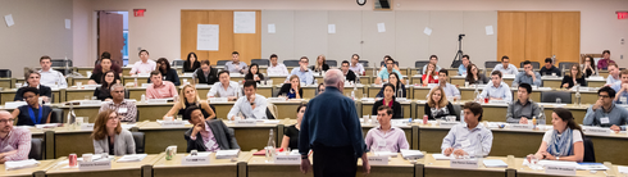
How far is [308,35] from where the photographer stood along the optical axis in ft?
48.7

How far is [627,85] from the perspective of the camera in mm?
6646

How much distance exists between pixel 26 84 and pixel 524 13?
38.4 ft

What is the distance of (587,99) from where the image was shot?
25.6 ft

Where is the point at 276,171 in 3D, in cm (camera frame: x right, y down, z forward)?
(-27, 62, 392)

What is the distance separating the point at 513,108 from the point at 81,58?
13012mm

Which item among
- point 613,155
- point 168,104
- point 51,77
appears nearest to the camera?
point 613,155

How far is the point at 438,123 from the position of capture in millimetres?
5309

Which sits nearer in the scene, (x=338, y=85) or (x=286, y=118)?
(x=338, y=85)

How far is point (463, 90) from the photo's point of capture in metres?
8.45

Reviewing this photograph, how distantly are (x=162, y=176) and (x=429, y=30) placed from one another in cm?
1146

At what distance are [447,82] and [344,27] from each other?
5.92 meters

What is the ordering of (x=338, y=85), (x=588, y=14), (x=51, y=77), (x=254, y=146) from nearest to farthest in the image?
(x=338, y=85) < (x=254, y=146) < (x=51, y=77) < (x=588, y=14)

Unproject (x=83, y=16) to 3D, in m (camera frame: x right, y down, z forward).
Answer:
(-6.39, -2.05, 15.28)

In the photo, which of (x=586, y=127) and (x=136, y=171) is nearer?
(x=136, y=171)

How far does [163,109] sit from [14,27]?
7958mm

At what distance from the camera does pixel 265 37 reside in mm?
14983

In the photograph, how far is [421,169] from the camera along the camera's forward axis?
3740mm

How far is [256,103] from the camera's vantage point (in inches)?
264

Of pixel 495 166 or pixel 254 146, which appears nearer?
pixel 495 166

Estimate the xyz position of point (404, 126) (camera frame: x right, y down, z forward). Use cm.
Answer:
(92, 39, 517)

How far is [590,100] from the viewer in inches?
305

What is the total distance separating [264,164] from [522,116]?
354 cm
